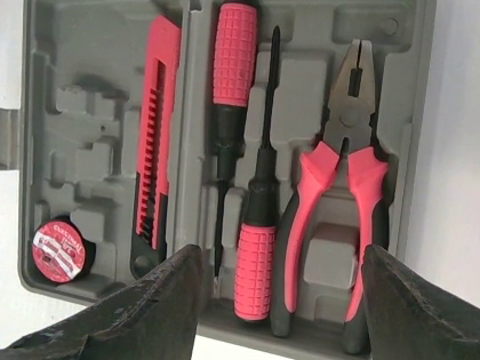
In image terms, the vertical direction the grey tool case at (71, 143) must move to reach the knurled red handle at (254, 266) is down.
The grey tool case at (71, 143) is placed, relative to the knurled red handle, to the left in this shot.
